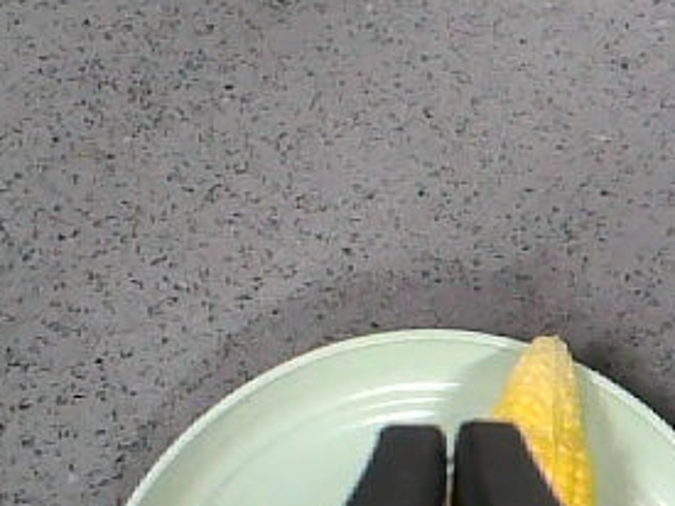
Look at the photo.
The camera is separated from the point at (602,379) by 36 cm.
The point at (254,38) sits 45 cm from the camera.
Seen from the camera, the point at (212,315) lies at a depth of 41 cm.
